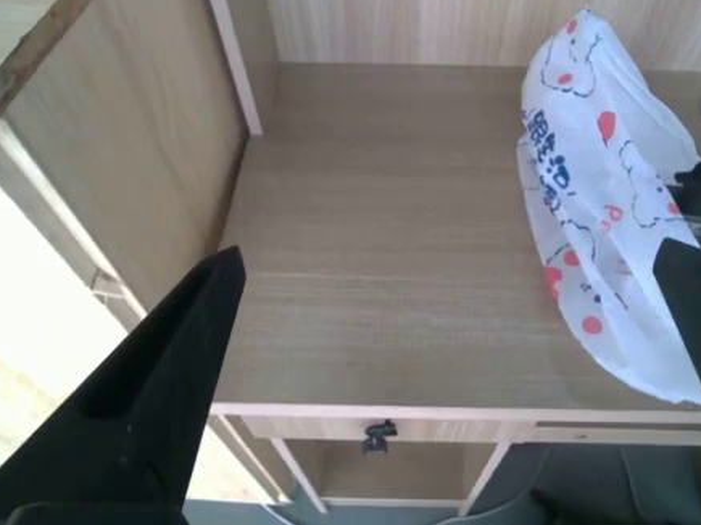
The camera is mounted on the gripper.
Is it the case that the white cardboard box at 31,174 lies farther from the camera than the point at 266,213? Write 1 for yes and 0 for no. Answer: No white cardboard box in this image
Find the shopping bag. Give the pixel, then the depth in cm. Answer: 593,177, 43.5 cm
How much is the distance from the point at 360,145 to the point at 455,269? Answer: 20.1 cm
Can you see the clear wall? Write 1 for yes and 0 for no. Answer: 0
